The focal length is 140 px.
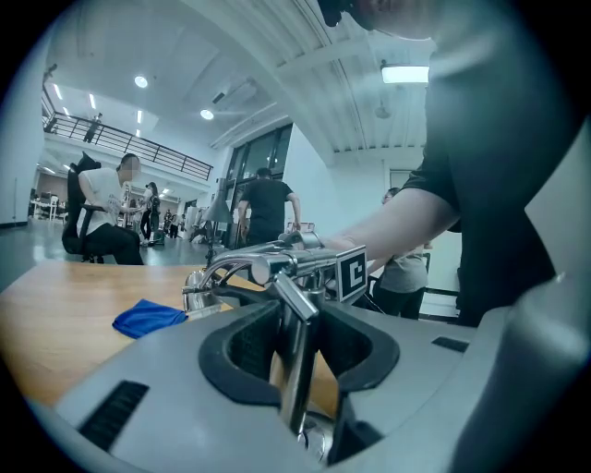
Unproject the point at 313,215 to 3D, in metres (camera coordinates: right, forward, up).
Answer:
(0.349, 2.786, 0.385)

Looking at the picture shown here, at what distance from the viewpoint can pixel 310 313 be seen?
0.083 meters

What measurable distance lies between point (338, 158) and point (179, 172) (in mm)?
5328

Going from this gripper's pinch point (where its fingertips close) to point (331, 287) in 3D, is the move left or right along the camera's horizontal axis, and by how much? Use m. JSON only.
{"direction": "right", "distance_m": 0.030}

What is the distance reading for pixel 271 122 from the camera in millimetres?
3686

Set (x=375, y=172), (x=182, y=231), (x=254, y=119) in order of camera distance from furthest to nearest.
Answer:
(x=182, y=231)
(x=254, y=119)
(x=375, y=172)

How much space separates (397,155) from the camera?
2.031 m

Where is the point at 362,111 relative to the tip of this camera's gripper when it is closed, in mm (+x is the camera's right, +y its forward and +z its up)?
(914, 1348, 1776)

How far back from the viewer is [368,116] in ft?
4.996

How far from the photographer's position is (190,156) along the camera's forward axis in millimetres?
4162

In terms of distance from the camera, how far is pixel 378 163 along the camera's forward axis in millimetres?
2278

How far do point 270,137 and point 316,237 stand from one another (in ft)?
17.085

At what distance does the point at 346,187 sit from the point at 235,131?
4627 mm

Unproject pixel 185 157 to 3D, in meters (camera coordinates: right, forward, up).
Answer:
(-4.124, 3.984, 2.874)

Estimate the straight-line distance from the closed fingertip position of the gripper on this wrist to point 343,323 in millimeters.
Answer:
44

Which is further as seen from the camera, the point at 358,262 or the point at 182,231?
the point at 182,231

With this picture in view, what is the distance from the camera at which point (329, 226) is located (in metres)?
2.626

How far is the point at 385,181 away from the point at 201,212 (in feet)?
18.023

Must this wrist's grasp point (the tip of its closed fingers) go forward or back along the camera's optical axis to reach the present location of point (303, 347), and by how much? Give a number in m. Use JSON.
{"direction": "back", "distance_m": 0.026}

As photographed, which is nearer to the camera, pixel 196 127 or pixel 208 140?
pixel 196 127

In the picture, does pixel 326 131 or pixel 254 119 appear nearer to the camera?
pixel 326 131

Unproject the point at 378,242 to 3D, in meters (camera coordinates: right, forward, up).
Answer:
(0.131, 0.205, -0.013)

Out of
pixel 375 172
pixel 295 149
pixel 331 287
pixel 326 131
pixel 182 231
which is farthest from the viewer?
pixel 182 231

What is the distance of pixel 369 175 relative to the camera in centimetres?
234.6

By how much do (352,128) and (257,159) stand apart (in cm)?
335.5

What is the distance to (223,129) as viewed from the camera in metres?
4.240

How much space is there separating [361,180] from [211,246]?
8.757ft
